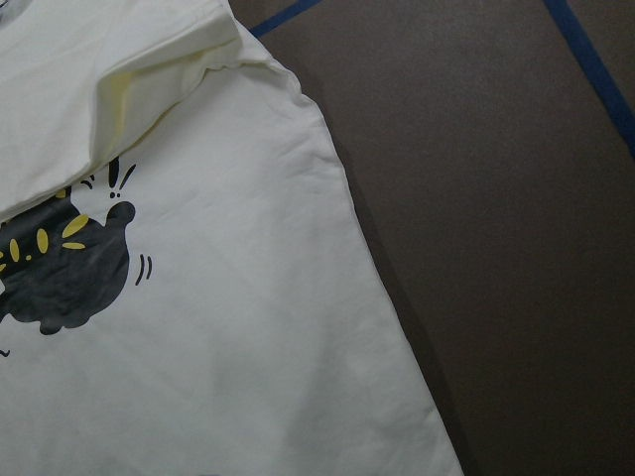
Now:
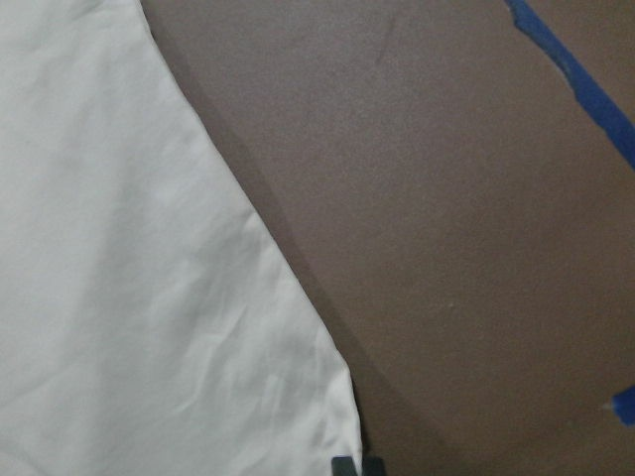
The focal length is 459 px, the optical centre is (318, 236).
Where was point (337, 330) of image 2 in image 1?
out of view
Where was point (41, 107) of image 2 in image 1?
[257, 255]
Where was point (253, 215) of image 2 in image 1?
[433, 411]
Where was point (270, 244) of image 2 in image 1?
[445, 441]
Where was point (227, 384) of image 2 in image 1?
out of view
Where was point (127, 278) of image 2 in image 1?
[322, 429]
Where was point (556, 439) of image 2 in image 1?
out of view
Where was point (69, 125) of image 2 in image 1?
[281, 279]
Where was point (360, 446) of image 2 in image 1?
out of view
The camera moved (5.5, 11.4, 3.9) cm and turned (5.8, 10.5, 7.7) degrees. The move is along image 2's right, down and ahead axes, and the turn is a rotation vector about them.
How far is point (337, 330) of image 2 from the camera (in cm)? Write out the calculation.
Match in image 1: out of view, so can't triangulate
Depth by eye ≈ 17.5 cm
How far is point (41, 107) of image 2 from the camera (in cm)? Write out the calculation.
Match in image 1: (257, 255)
Lens distortion: small
With the camera's turn undone = (257, 255) rotated by (-5.8, -10.5, -7.7) degrees = (174, 318)
Disparity in y = 318 - 107 = 211 px
Pixels from centre = 318 - 236 = 82 px
Depth = (focal length * move down - pixels from centre * move ahead) / disparity = (459 * 11.4 - 82 * 3.9) / 211 = (5232.6 - 319.8) / 211 = 4912.8 / 211 = 23.3 cm
